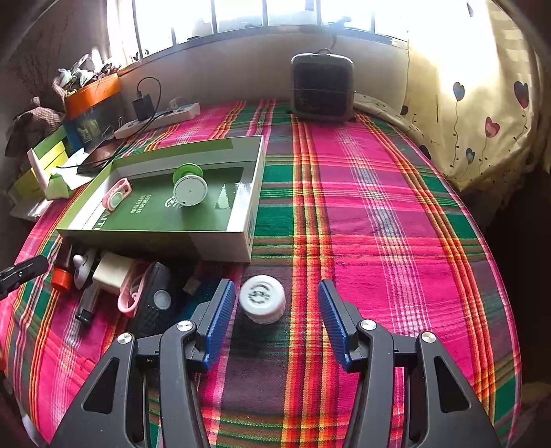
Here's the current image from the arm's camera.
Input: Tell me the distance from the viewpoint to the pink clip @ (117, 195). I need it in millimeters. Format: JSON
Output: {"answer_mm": 216}
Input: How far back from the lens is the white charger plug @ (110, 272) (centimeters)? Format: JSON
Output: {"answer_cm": 13.2}
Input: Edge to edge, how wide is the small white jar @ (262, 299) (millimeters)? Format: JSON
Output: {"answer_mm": 27}
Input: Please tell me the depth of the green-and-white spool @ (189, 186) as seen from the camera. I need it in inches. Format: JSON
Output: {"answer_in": 7.4}
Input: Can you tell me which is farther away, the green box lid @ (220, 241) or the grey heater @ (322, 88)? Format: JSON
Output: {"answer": "grey heater"}
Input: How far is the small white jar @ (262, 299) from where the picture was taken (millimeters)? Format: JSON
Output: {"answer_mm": 119}
